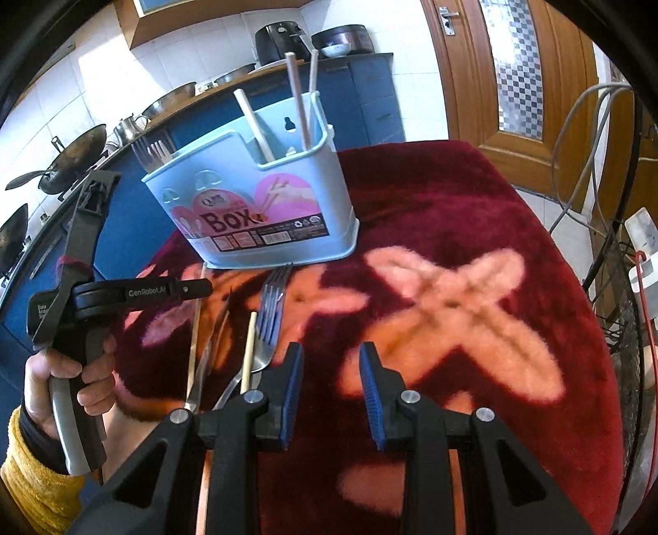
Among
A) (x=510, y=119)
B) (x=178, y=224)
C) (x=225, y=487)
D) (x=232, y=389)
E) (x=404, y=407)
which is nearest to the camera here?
(x=225, y=487)

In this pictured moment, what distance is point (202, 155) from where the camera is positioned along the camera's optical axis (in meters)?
0.160

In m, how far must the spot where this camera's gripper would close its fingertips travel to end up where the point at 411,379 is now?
0.048

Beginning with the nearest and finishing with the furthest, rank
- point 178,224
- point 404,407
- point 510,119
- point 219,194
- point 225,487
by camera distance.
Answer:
1. point 225,487
2. point 404,407
3. point 219,194
4. point 178,224
5. point 510,119

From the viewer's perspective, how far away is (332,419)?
0.130 metres

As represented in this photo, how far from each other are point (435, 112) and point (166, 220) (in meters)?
1.427

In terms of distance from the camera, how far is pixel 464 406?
4.39 inches

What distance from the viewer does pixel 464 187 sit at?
0.257 meters

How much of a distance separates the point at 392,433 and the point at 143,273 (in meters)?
0.435

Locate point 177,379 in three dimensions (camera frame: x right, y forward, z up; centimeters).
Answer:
(-13.0, 17.6, -7.9)

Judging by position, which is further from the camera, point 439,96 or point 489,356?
point 439,96

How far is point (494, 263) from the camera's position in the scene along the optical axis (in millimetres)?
174

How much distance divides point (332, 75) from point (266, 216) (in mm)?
1016

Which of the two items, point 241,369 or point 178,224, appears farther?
point 178,224

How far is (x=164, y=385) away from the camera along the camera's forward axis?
0.175 meters

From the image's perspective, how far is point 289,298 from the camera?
0.203 m

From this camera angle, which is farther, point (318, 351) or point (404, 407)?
point (318, 351)

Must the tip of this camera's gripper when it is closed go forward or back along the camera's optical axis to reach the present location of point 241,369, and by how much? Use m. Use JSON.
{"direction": "forward", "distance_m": 0.039}

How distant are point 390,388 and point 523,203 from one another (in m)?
0.270

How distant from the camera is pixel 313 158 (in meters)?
0.164

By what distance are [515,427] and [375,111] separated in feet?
4.569

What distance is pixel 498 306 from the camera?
0.146 meters

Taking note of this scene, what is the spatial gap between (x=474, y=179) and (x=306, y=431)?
326 mm

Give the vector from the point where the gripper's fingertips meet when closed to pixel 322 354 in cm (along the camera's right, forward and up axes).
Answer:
(-0.6, 3.1, -0.8)

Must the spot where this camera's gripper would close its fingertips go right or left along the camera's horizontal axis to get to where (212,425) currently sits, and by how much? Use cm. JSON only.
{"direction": "left", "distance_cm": 4.0}

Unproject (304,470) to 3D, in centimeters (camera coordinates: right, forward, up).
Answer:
(-1.4, 11.3, -10.2)

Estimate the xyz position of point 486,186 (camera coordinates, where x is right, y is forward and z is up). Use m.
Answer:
(0.191, 0.248, 0.121)
